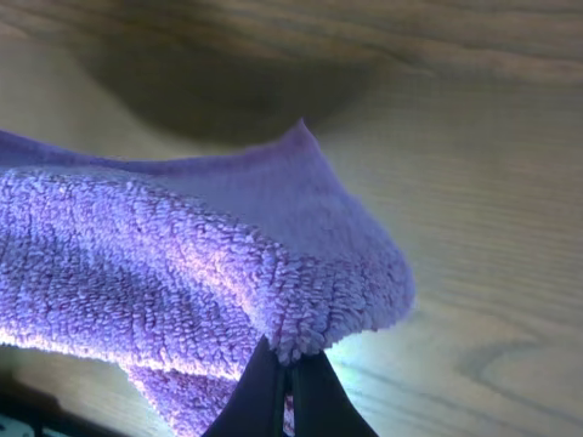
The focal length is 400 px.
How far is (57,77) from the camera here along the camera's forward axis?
1.203ft

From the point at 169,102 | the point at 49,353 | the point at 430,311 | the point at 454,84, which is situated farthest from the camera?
the point at 49,353

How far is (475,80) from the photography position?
28.2cm

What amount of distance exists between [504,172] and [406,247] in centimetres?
8.7

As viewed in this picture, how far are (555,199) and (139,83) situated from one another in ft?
1.133

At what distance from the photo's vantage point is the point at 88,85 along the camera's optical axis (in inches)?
14.16

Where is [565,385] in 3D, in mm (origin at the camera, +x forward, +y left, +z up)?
(291, -200, -122)

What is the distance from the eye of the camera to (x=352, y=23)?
29.7cm

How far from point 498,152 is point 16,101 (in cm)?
43.9

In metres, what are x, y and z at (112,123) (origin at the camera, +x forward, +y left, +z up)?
(0.358, 0.166, 0.088)

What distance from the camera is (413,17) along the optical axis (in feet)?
0.940

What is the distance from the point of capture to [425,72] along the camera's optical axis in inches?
11.38

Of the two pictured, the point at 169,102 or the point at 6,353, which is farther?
the point at 6,353

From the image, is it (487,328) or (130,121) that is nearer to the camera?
(487,328)

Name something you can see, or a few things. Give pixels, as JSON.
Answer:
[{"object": "cloth", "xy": [115, 279]}]

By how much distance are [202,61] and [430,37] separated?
18.1 centimetres

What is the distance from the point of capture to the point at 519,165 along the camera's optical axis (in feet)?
0.925

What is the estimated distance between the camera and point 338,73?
0.304 meters
